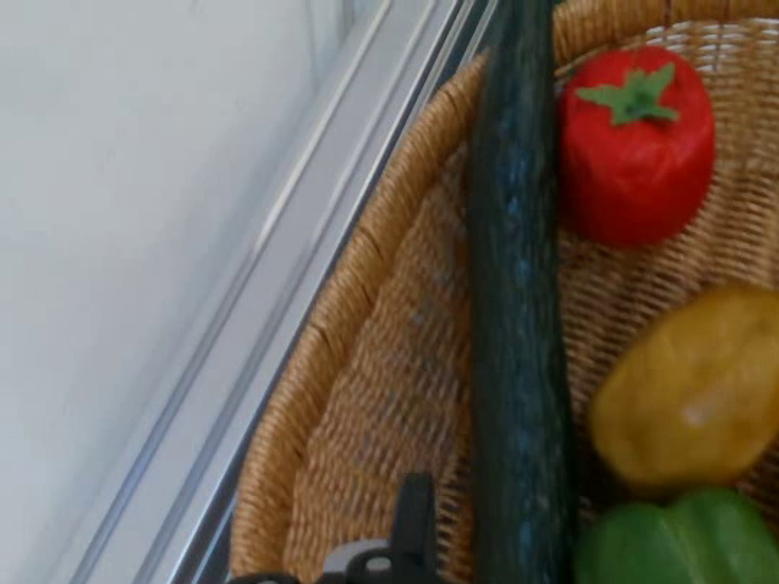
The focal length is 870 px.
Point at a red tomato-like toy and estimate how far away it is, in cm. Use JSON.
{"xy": [636, 116], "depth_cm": 33.4}
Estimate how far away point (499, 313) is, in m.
0.316
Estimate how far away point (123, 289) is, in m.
0.453
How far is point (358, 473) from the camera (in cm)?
33.6
